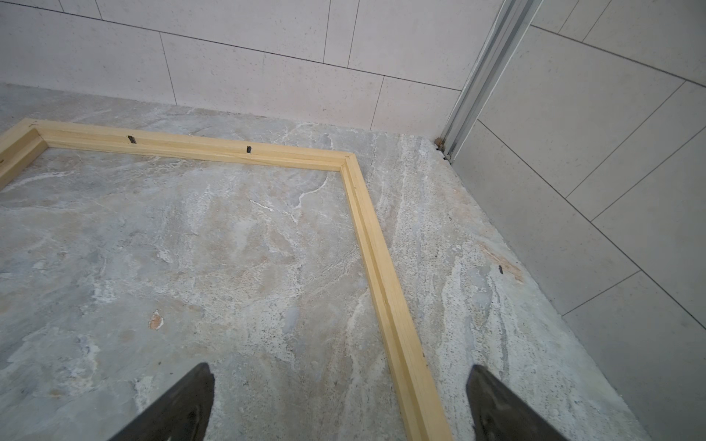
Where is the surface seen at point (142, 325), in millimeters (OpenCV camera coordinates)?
(-131, 53, 163)

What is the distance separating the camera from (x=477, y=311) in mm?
225

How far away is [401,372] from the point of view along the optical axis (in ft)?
0.557

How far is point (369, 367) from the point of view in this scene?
0.175 meters

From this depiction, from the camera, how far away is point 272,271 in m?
0.208

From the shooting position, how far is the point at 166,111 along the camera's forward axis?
13.32 inches

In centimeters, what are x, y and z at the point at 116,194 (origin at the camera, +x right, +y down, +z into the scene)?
(-20.7, -3.8, 22.8)

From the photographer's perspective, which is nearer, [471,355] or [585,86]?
[471,355]

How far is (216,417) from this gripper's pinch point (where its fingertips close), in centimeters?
9.4

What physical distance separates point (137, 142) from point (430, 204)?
0.343 m

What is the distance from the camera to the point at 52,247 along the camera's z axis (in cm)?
18.5

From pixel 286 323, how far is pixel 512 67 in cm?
43.2

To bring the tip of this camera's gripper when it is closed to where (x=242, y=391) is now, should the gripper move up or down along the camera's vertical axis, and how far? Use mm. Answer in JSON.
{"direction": "down", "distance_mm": 36}

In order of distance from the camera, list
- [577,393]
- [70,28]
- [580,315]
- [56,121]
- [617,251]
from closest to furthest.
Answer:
[577,393] < [617,251] < [580,315] < [56,121] < [70,28]

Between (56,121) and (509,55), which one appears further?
(509,55)

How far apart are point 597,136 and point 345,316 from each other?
0.308 meters

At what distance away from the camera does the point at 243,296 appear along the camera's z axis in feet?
0.621

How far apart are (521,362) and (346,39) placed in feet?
1.364

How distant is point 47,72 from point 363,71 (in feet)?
1.407

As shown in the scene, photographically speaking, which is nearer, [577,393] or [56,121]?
[577,393]

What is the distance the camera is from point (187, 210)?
0.763ft

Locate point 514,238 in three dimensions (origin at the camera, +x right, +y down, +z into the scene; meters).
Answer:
(0.233, 0.000, 0.329)

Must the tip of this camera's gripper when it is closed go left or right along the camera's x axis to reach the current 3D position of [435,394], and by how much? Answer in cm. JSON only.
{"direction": "right", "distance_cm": 6.2}

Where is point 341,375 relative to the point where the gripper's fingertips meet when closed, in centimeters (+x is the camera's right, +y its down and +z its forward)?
(0.2, 3.7, 7.4)

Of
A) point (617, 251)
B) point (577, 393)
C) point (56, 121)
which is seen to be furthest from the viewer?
point (56, 121)

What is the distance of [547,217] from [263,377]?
0.342 metres

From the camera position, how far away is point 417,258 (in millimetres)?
254
